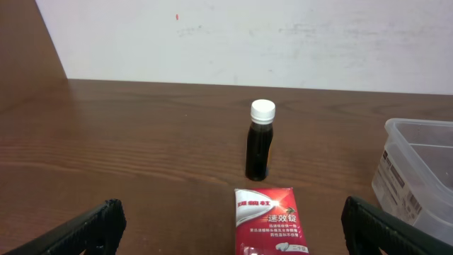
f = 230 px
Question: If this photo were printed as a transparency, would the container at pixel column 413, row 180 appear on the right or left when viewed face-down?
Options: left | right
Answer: left

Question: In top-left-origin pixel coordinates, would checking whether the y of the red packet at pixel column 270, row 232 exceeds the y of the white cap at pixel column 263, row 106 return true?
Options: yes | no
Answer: yes

